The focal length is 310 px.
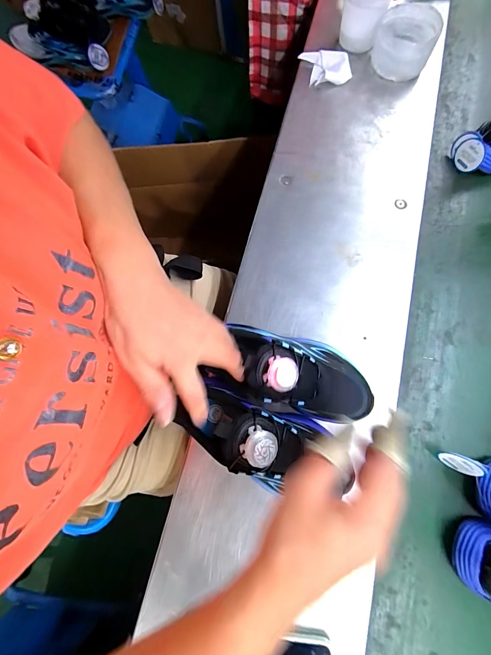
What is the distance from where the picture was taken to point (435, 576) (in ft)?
1.247

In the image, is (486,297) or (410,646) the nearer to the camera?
(410,646)

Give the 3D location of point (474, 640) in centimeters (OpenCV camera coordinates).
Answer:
(25.0, 33.3, 36.5)

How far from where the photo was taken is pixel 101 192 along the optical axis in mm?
255

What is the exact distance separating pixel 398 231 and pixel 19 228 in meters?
0.437

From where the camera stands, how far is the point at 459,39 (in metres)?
0.477

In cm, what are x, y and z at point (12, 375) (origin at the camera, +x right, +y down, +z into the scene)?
(-12.4, 2.3, 17.7)

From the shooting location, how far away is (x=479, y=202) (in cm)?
44.3

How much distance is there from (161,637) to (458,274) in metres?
0.497

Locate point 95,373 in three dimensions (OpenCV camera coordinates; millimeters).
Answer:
(-104, 29, 228)

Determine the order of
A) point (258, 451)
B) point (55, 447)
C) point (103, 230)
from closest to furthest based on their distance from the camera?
point (55, 447) → point (103, 230) → point (258, 451)

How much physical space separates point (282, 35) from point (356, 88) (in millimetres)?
285

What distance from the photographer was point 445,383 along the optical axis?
0.401 m

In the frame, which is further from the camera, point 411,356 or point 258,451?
point 411,356

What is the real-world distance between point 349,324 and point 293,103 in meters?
0.375

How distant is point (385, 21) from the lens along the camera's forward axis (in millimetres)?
407

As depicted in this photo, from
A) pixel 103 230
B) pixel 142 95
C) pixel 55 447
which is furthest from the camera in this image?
pixel 142 95

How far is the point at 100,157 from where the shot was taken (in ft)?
0.871

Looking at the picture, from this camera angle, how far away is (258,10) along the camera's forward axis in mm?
535

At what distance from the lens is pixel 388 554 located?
0.387m

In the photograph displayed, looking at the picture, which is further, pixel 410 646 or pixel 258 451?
pixel 410 646

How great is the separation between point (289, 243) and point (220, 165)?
50.4cm

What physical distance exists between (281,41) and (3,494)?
33.94 inches
